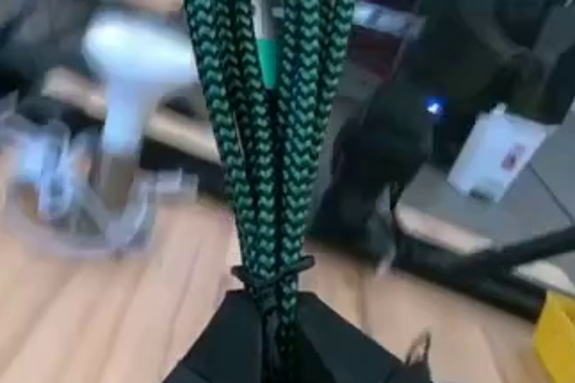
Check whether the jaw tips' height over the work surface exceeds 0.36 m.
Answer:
no
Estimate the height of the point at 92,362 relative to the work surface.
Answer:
~0.000 m
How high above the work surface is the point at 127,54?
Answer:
~0.158 m
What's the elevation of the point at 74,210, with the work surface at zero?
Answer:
~0.019 m
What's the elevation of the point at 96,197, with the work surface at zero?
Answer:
~0.028 m
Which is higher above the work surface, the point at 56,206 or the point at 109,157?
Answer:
the point at 109,157
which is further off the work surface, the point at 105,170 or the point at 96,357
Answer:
the point at 105,170
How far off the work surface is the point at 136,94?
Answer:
~0.129 m
